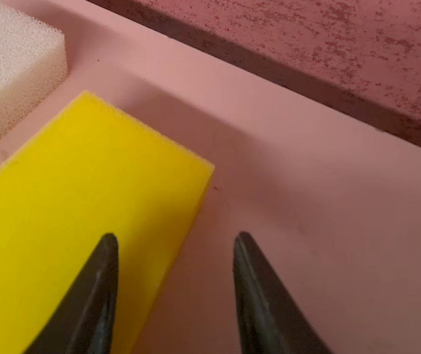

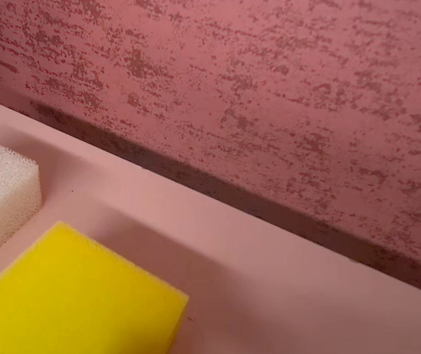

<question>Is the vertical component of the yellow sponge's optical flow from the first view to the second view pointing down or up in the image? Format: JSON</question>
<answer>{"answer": "down"}</answer>
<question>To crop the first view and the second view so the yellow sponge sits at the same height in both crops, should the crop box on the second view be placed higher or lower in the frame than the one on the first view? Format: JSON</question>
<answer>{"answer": "lower"}</answer>
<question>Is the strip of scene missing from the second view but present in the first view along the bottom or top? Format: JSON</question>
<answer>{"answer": "bottom"}</answer>
